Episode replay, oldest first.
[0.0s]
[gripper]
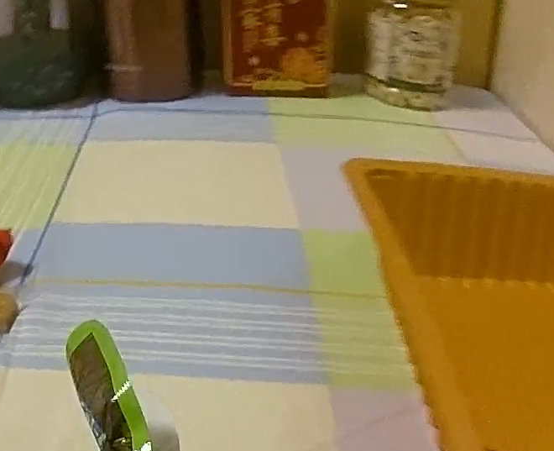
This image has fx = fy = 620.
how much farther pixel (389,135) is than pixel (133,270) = 21.5 centimeters.
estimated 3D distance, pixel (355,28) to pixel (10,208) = 45.3 centimeters.
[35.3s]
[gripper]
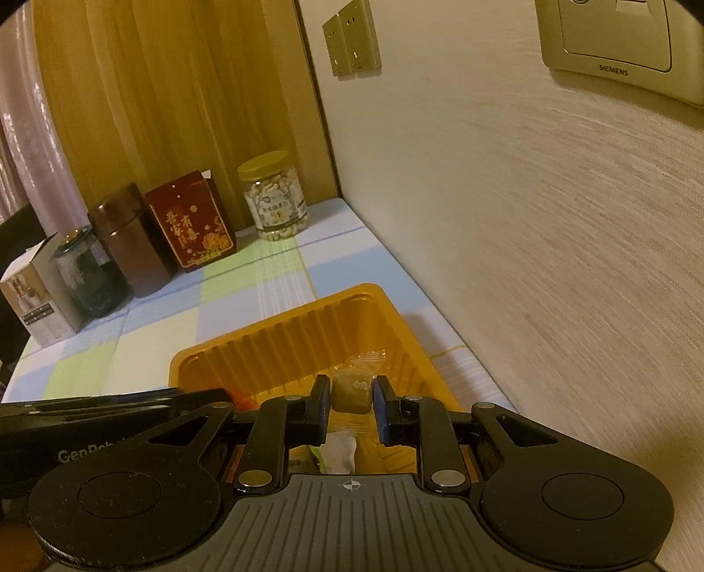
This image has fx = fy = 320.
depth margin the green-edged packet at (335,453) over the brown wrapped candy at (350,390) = 10.2 centimeters.
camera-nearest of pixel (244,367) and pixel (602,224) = Pixel (602,224).
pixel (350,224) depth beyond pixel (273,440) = 47.4 centimeters.
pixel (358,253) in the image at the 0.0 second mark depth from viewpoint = 39.9 centimeters.
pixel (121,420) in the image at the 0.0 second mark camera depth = 12.7 centimeters.
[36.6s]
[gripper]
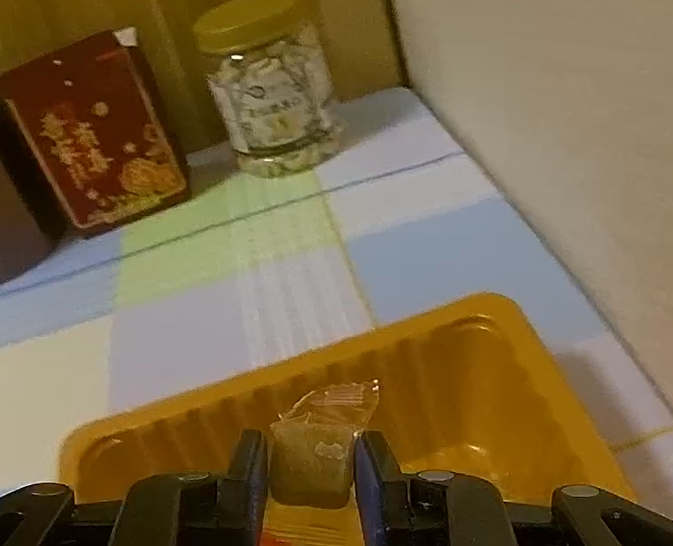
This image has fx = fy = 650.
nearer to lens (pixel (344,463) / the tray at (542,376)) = Pixel (344,463).
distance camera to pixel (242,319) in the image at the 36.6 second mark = 41.8 centimeters.
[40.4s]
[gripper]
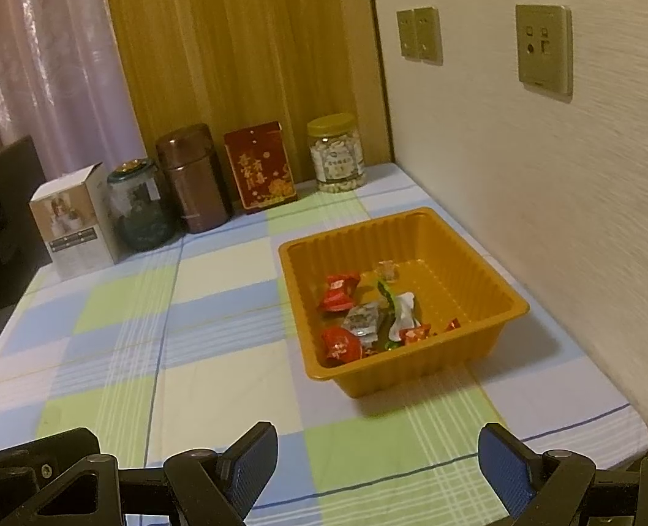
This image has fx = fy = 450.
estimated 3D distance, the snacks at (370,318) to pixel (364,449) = 14.9 centimeters.
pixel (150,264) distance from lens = 80.3 centimeters.
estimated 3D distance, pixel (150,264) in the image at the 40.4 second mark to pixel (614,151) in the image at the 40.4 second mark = 74.2 centimeters.
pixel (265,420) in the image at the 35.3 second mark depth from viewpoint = 8.0 centimeters.
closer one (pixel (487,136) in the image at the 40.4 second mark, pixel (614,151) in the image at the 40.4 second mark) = Pixel (614,151) in the image at the 40.4 second mark.
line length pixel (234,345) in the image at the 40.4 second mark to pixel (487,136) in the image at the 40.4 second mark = 40.3 centimeters.
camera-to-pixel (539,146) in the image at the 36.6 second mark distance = 36.7 centimeters.
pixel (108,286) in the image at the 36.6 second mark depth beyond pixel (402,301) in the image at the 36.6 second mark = 9.6 centimeters.
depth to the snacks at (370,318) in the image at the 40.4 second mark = 48.0 centimeters.
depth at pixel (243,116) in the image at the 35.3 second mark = 49.9 centimeters.
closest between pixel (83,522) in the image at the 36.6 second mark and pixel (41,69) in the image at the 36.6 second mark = Pixel (83,522) in the image at the 36.6 second mark.
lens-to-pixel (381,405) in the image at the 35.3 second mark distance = 10.3 centimeters.
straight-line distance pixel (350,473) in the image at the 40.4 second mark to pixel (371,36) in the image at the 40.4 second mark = 80.8 centimeters.
